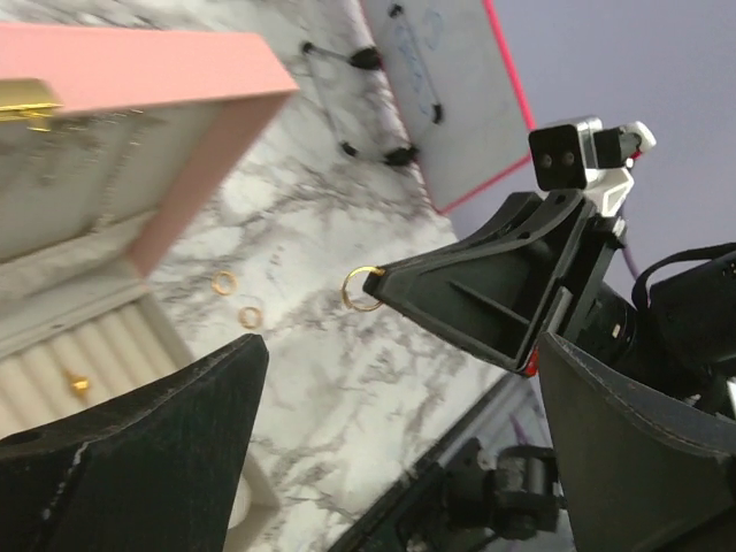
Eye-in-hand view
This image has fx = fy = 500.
Is the box seen at (127, 148) right of the gripper or left of it? -> My answer: left.
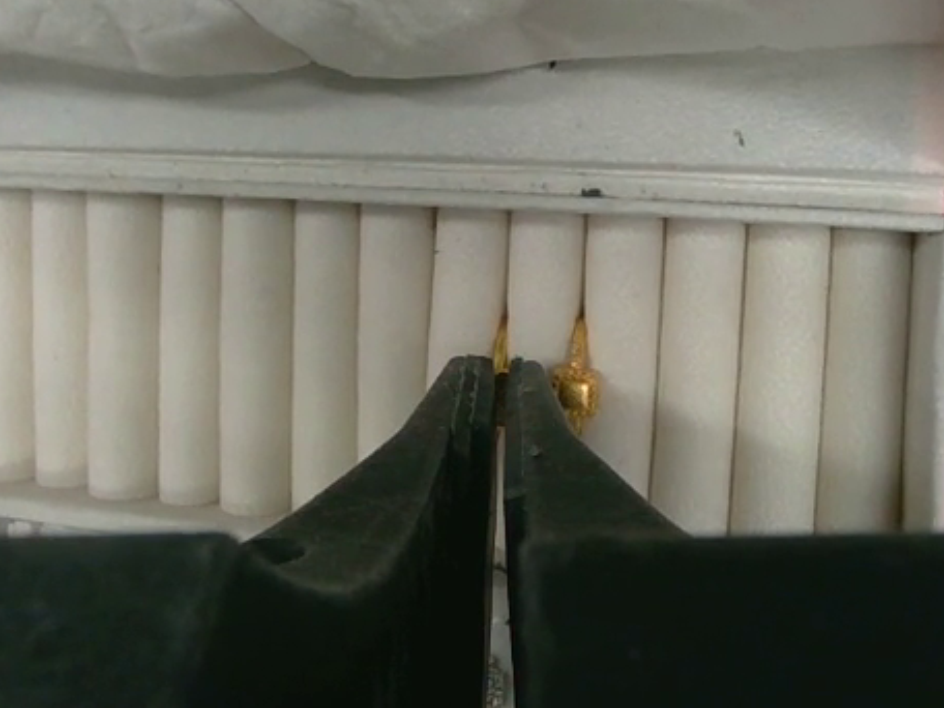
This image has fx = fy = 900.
Is the gold stud seen at (584, 379) right of the gripper or left of it? -> My answer: right.
